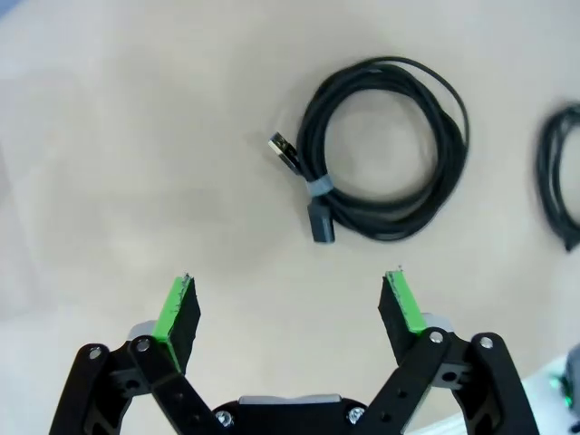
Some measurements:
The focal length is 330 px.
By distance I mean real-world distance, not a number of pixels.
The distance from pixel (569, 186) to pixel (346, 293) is 272mm.
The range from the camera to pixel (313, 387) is 283mm.
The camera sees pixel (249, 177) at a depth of 247mm.
